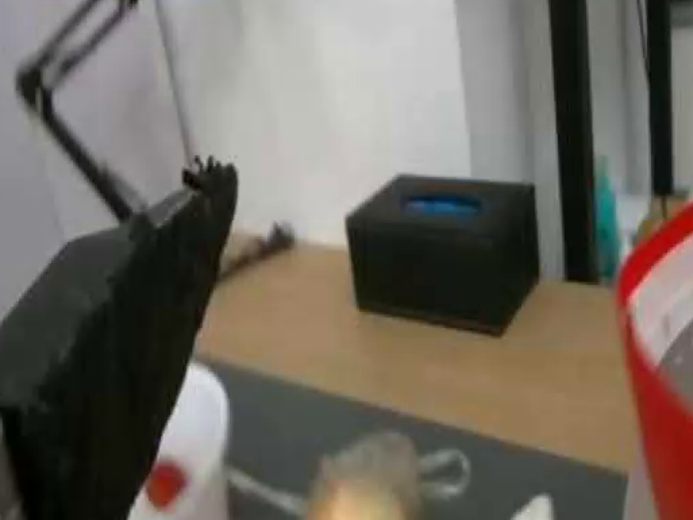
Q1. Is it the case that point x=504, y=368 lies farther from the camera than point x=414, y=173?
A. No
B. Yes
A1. A

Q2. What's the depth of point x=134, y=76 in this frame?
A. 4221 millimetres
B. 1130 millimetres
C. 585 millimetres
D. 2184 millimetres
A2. B

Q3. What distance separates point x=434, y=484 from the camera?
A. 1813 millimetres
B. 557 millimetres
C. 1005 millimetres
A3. B

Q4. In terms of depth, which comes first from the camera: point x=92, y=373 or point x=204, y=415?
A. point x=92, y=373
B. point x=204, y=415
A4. A

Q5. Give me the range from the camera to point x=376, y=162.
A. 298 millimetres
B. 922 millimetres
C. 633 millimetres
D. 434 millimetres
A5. B

